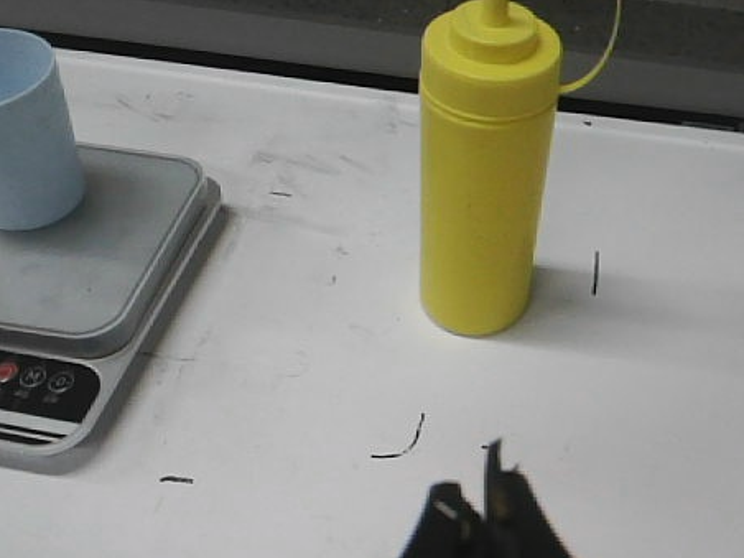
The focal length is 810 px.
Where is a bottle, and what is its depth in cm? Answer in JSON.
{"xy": [491, 55], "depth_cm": 33.6}
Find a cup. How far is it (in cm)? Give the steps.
Pixel: (12, 158)
Edges: (14, 30), (14, 229)
Size in pixels = 229 - 30 = 199 px
Physical size ≈ 10.1 cm
Depth = focal length * physical size / size in pixels = 810 * 10.1 / 199 = 41.1 cm
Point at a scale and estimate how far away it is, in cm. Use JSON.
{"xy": [55, 306], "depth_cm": 40.9}
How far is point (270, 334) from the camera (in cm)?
45.1
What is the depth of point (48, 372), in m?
0.400
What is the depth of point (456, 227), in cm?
39.5
